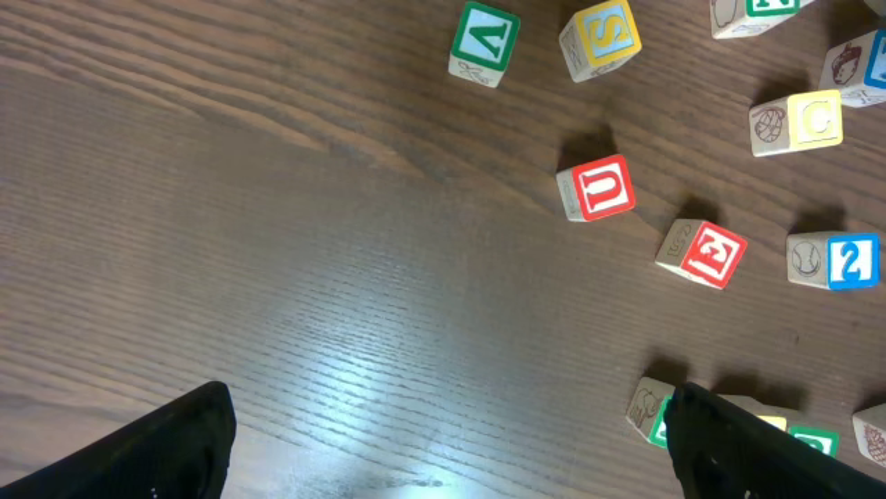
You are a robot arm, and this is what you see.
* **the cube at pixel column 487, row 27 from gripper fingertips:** 20.4 cm
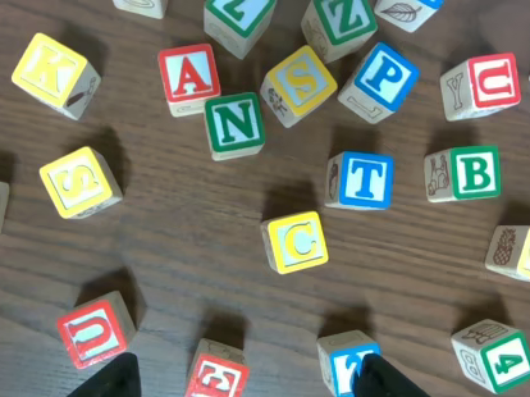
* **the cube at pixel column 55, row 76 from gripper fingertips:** 19.5 cm
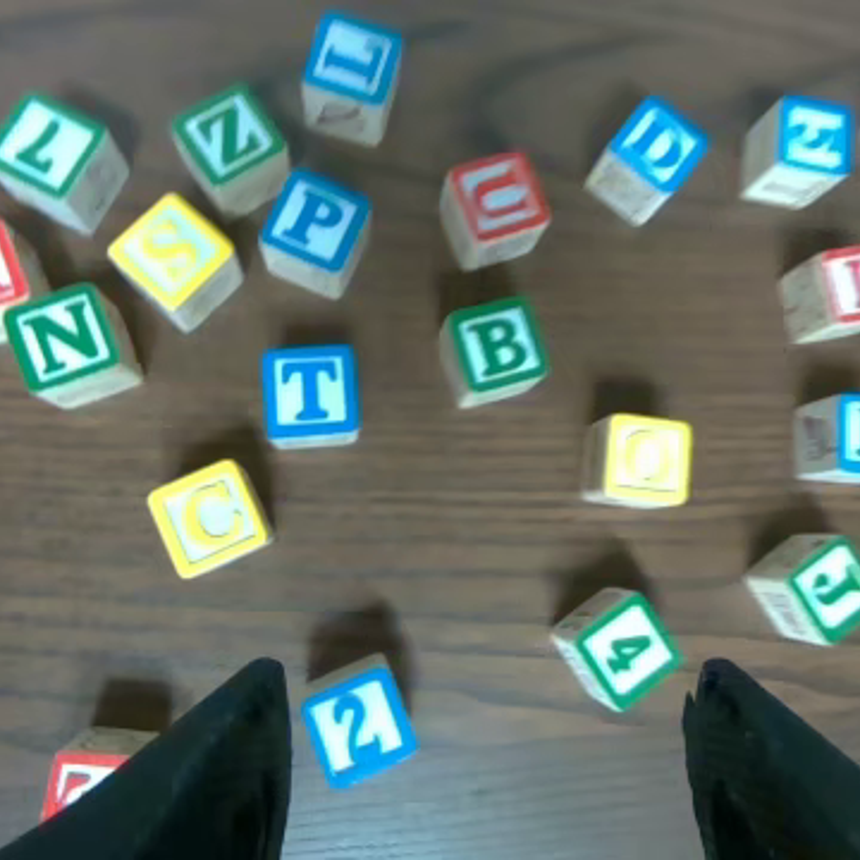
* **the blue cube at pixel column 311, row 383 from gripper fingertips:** 18.0 cm
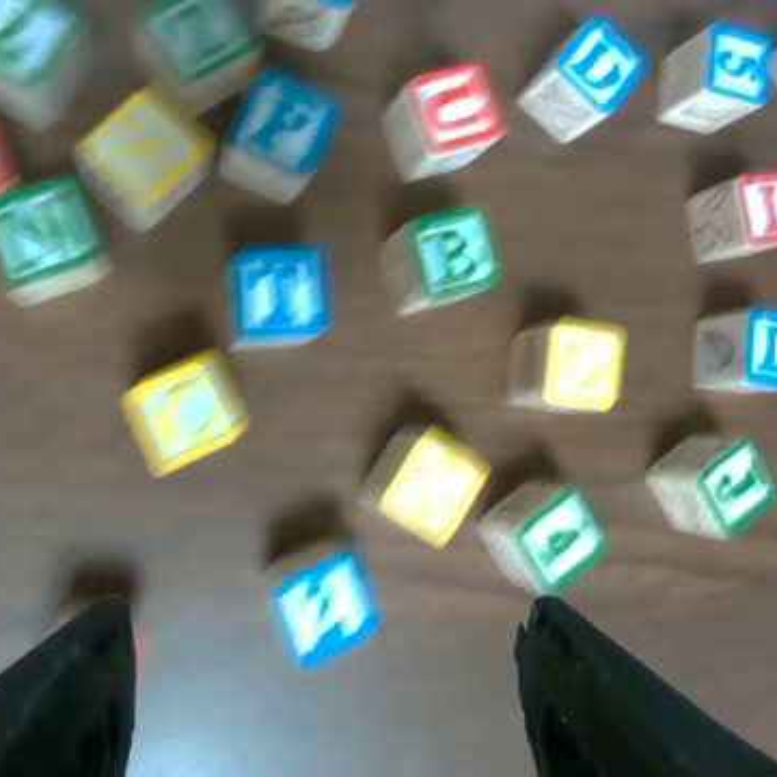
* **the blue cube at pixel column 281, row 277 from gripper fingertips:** 16.3 cm
